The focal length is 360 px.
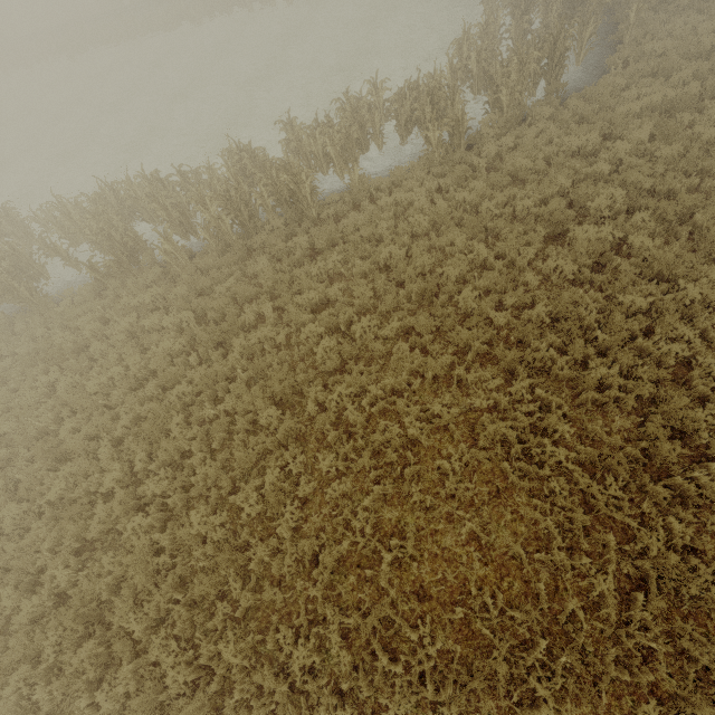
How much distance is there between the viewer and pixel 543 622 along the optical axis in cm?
511

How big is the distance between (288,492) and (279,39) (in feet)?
90.8

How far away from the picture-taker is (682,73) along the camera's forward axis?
34.1ft

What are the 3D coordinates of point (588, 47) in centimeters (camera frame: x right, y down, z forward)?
(797, -1071, 1235)

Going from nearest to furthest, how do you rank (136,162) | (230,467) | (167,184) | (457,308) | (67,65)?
(230,467) < (457,308) < (167,184) < (136,162) < (67,65)

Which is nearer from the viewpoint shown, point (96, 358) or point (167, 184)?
point (96, 358)

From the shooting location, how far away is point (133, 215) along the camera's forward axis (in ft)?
47.2

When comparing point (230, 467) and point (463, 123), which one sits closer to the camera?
point (230, 467)

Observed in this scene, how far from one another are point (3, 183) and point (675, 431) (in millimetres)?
32161

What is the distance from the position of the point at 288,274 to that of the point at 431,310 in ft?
14.1

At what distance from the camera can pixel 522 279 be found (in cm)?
850

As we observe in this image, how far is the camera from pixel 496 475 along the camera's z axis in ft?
21.7

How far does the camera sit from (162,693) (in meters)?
6.03

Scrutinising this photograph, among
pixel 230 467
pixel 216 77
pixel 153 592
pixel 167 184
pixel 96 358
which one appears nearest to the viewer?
pixel 153 592

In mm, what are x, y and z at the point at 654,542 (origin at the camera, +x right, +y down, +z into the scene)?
(4307, 2685, 5191)

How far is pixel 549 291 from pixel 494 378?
8.59 feet

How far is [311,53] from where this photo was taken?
20.3 metres

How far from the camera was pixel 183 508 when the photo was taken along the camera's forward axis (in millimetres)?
7566

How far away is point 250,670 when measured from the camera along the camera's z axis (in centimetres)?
595

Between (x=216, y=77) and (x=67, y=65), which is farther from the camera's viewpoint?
(x=67, y=65)

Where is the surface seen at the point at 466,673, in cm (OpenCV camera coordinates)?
(159, 460, 521)

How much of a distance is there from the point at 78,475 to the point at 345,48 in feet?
76.3

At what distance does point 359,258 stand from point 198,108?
17405 millimetres
